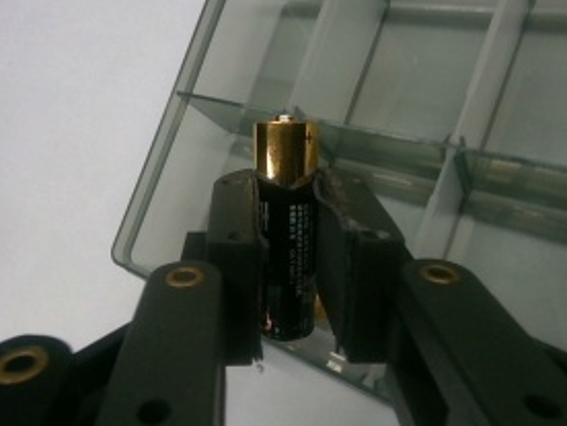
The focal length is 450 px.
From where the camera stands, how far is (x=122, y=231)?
153 millimetres

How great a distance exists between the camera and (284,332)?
105 millimetres

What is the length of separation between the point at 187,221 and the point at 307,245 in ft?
0.307

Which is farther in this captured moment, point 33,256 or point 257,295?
point 33,256

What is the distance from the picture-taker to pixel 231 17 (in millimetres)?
166

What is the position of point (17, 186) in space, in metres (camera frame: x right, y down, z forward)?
(-0.157, -0.016, 0.252)

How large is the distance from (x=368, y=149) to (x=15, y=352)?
0.112 meters

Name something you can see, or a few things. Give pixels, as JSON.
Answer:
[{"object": "clear organizer box", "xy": [539, 105]}]

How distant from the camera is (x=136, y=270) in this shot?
0.496 feet

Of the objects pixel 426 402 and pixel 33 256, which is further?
pixel 33 256

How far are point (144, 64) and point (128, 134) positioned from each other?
1.50 inches

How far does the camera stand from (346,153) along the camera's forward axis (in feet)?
0.510

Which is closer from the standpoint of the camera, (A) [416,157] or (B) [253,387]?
(A) [416,157]

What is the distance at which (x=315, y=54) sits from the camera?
14.0cm

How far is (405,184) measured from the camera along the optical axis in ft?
0.518

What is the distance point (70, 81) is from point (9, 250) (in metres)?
0.103

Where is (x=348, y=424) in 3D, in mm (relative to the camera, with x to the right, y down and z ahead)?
(21, 71, 150)

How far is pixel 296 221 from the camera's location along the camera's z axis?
0.331ft
